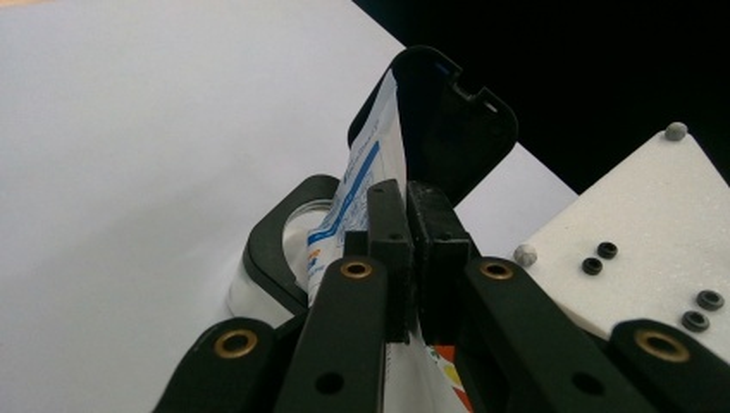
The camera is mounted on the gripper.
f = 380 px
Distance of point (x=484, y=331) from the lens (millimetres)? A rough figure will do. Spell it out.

sixty-six millimetres

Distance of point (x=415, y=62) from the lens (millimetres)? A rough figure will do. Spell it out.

one hundred eighty millimetres

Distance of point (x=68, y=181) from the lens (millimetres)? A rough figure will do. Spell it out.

two hundred twenty-nine millimetres

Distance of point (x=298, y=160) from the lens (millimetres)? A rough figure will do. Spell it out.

three hundred sixteen millimetres

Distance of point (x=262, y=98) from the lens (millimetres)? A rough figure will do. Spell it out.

three hundred thirty-eight millimetres

